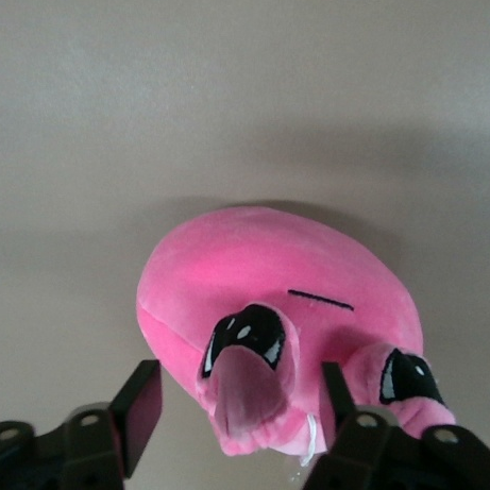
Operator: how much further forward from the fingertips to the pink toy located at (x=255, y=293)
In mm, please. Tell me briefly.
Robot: Approx. 39 mm.
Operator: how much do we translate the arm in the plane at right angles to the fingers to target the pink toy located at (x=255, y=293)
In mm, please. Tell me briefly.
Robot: 6 mm to the right and 33 mm up.
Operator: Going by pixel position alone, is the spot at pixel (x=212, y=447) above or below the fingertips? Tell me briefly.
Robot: The spot at pixel (x=212, y=447) appears below the fingertips in the photo.
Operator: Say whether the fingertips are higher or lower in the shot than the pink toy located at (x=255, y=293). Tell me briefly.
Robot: In the shot, the fingertips appear lower than the pink toy located at (x=255, y=293).
